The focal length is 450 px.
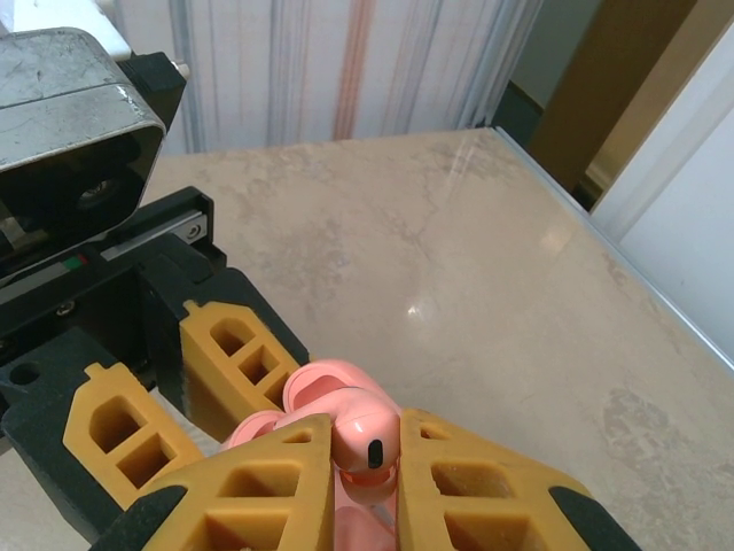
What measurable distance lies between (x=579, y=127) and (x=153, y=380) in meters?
1.668

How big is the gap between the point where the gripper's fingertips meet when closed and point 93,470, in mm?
60

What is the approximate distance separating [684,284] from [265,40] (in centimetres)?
64.5

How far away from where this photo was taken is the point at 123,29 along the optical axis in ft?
1.640

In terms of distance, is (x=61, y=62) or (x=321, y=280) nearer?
(x=61, y=62)

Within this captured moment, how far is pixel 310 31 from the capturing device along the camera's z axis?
586 mm

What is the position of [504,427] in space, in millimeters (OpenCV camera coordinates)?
(123, 136, 397)

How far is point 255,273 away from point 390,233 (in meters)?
0.168

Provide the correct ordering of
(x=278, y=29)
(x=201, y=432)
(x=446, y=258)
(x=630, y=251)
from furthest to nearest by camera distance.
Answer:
(x=630, y=251) > (x=278, y=29) > (x=446, y=258) > (x=201, y=432)

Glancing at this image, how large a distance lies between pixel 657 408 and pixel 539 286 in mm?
167

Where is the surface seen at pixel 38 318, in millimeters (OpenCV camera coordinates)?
(-81, 11, 111)

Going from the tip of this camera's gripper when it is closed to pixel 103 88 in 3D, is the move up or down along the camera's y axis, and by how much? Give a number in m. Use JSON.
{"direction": "up", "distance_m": 0.066}

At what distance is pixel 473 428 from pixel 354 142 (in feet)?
1.404

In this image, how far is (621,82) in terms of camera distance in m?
1.402

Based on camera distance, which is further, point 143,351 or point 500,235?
point 500,235

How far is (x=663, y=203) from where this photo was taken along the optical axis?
61.8 cm

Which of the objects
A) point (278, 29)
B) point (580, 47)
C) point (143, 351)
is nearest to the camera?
point (143, 351)

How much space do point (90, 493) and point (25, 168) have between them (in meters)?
0.069

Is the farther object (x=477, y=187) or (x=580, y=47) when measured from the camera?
(x=580, y=47)

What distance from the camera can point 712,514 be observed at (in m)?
0.377

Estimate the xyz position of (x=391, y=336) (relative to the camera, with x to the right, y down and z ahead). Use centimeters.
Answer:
(2.7, 6.2, 43.9)

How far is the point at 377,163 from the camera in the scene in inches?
24.68

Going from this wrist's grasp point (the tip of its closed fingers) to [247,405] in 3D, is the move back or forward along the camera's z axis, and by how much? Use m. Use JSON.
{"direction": "forward", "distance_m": 0.031}

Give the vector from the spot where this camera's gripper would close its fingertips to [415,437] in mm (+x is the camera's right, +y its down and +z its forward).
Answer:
(8, -5, -15)

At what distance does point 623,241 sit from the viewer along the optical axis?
683 mm

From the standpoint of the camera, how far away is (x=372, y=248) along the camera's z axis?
20.28 inches

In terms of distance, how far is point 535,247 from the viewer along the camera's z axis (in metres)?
0.569
